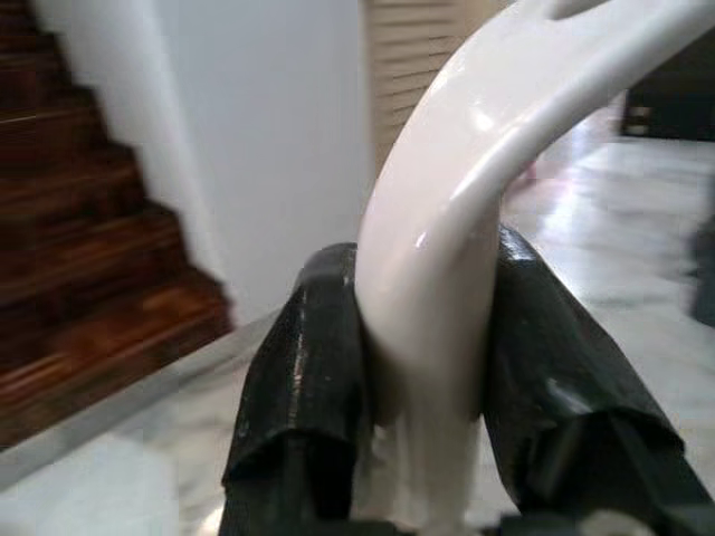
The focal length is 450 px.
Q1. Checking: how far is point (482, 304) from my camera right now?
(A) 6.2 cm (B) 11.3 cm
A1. (A) 6.2 cm

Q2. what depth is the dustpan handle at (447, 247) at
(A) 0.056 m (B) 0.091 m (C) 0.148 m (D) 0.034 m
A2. (A) 0.056 m

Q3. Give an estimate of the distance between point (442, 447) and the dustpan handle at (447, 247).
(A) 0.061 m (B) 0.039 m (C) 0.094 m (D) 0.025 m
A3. (B) 0.039 m

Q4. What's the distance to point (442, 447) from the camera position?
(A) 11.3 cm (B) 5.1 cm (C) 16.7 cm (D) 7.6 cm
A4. (D) 7.6 cm

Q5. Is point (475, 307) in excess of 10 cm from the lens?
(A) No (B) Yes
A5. (A) No

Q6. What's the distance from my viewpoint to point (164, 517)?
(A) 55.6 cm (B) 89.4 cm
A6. (B) 89.4 cm

